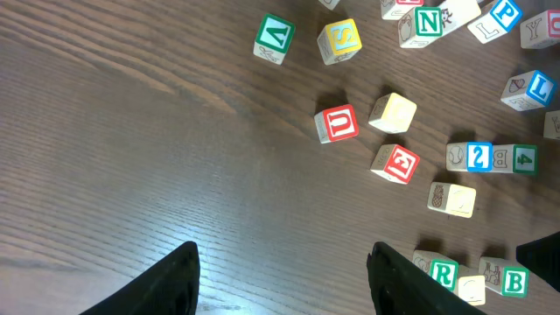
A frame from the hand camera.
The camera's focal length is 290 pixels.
What's the along-axis gap between the gripper tips and the pale block seen at 451,198? Answer in a sentence.
Answer:
The pale block seen at 451,198 lies ahead of the gripper tips, along the gripper axis, by 16.5 centimetres.
which way to nudge the arm for the pale block seen at 451,198, left or right
Answer in a sentence.
Answer:
To bring the tool in line with the pale block seen at 451,198, nudge it right.
How far laterally do the gripper fingers have to travel to be aligned with the yellow-faced cube seen at 391,116? Answer in a sentence.
Answer:
The left/right displacement of the yellow-faced cube seen at 391,116 relative to the tool tip is 10.5 centimetres to the right.
The yellow-faced cube seen at 391,116: how far in front of the fingers, along the direction the hand points? Answer in a sentence.
Answer:
The gripper's remaining advance to be level with the yellow-faced cube seen at 391,116 is 19.2 centimetres.
